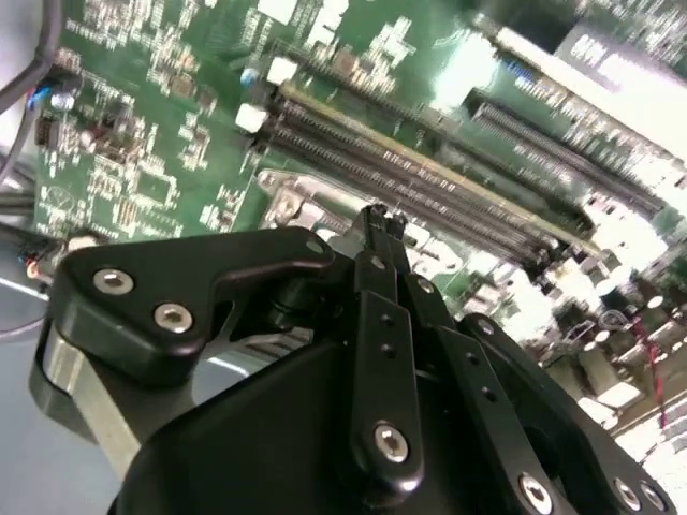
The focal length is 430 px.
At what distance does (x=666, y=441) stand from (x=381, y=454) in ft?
0.665

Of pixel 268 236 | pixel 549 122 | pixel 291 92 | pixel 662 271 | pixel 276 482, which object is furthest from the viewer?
pixel 662 271

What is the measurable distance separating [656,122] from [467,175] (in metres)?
0.063

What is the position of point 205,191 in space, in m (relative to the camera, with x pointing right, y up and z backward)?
(-0.061, 0.028, -0.191)

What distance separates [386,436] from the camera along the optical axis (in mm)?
65

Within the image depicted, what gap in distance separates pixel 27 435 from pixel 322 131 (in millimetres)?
196

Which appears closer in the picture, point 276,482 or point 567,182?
point 276,482

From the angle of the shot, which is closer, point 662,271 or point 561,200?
point 561,200

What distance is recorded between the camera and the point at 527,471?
0.069 metres

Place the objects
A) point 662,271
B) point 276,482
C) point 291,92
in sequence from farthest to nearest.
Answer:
point 662,271 > point 291,92 > point 276,482

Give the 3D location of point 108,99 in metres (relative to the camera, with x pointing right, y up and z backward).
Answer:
(-0.094, 0.062, -0.169)

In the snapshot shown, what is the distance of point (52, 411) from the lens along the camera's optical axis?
0.080 meters

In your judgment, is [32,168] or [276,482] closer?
[276,482]

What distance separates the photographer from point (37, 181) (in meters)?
0.195

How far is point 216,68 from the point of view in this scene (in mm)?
159

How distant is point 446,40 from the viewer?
148 mm

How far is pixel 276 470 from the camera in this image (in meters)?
0.061

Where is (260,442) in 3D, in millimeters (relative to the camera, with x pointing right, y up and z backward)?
(-12, -28, -63)

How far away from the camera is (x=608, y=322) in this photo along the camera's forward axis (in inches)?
8.30

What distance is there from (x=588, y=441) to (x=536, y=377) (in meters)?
0.021

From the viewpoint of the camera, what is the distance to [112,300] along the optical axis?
69 mm

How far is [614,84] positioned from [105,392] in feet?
0.370

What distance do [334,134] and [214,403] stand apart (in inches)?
4.89
